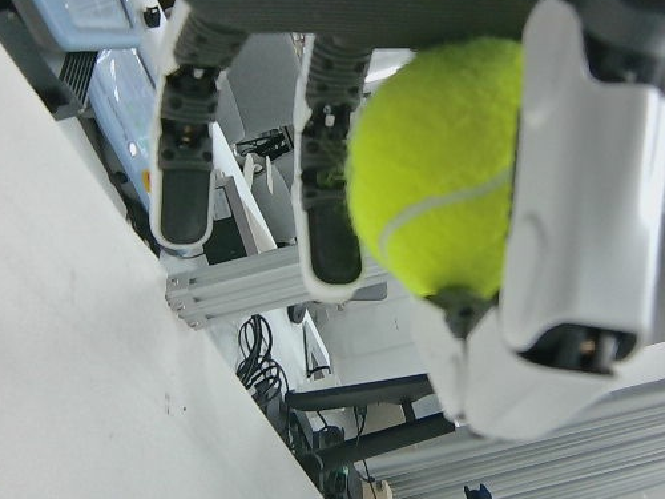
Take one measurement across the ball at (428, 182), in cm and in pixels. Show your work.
Real size ~ 4.6 cm
Endpoints: (418, 294), (441, 46)
Size in the image = sqrt((441 - 418)**2 + (294 - 46)**2) = 249 px
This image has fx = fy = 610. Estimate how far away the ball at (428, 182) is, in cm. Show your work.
Depth = focal length * real size / size in the image = 610 * 4.6 / 249 = 11.3 cm
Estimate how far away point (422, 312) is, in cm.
11.6
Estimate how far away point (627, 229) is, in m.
0.076
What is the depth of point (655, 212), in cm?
7.7
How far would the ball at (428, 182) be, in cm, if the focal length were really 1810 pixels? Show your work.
Depth = focal length * real size / size in the image = 1810 * 4.6 / 249 = 33.4 cm
